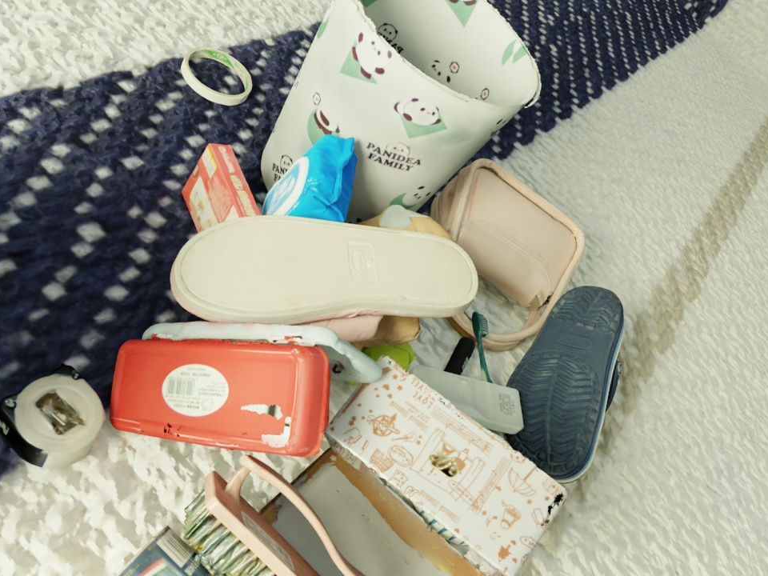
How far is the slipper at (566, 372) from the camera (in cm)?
82.9
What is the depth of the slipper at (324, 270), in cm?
64.1
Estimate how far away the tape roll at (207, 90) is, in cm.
88.4
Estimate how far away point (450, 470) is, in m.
0.66
